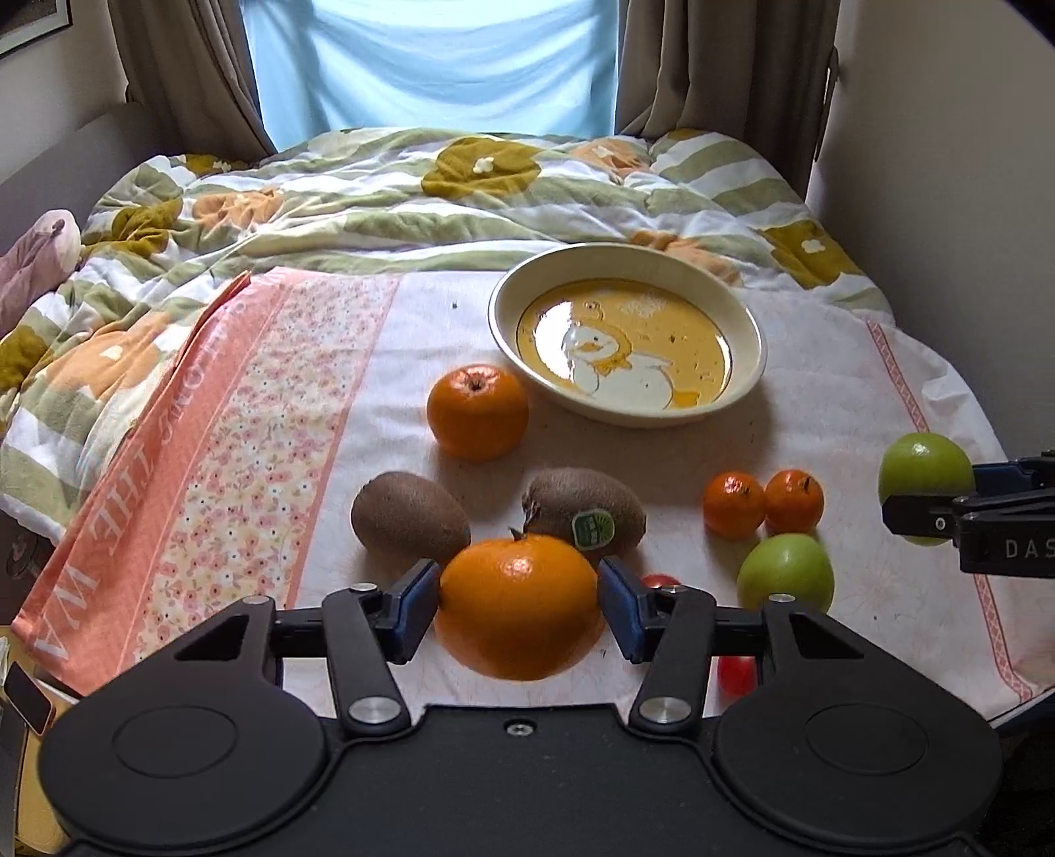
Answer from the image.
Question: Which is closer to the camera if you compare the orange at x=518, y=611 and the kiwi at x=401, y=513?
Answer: The orange

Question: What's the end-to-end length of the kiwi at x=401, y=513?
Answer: 6.2 cm

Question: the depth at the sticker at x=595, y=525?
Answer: 22.9 cm

